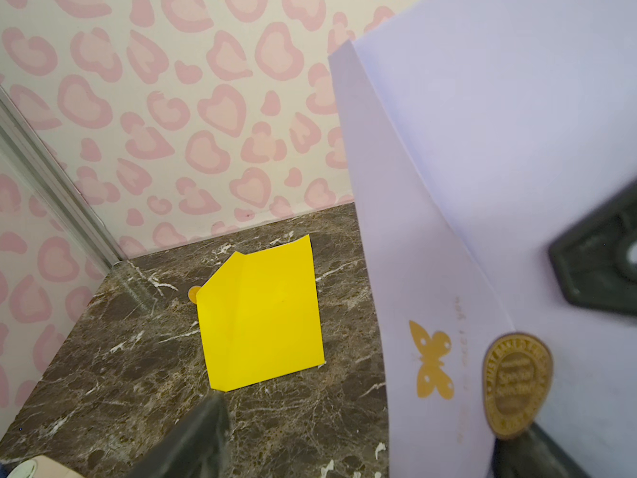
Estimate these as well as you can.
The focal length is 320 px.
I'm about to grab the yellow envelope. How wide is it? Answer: 0.143 meters
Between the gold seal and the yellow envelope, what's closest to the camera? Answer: The gold seal
